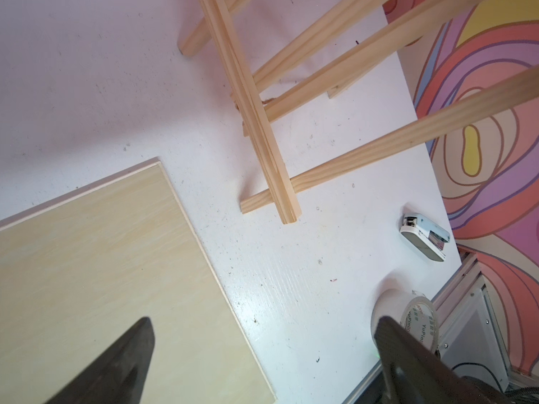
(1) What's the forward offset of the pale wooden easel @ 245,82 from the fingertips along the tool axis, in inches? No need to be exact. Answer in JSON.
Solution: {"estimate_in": 7}
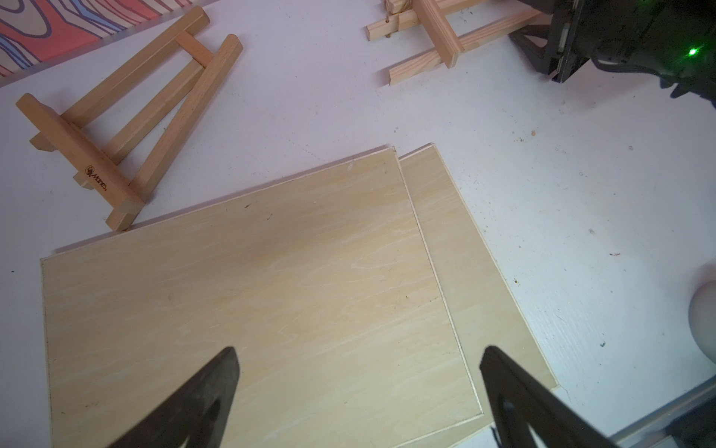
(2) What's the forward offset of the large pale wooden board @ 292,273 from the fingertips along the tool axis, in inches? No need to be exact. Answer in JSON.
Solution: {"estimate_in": 7}
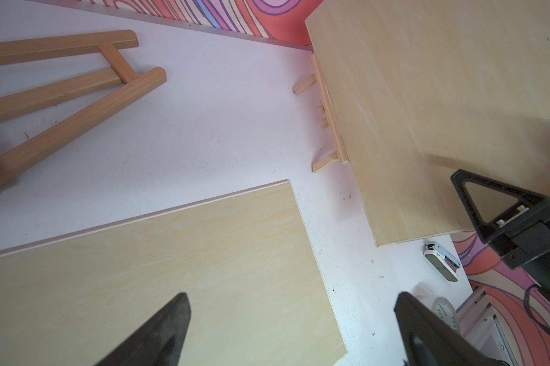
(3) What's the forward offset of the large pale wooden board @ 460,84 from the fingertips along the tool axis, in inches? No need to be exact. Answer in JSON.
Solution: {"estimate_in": 10}
